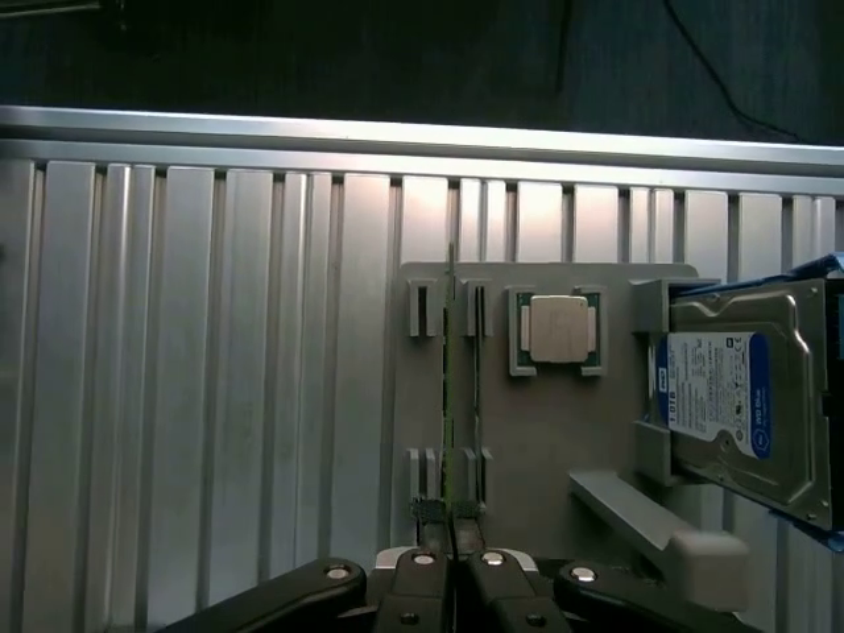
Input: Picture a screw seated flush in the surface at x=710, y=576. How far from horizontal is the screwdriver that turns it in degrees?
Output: 88
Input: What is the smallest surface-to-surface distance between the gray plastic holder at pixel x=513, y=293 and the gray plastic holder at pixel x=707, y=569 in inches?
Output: 3
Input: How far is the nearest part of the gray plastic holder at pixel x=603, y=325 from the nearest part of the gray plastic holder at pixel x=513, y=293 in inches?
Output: 1
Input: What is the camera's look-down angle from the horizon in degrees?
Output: 86
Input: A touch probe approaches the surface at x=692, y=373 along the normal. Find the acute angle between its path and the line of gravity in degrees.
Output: 89
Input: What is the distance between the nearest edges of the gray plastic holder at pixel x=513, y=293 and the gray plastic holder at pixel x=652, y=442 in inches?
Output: 3
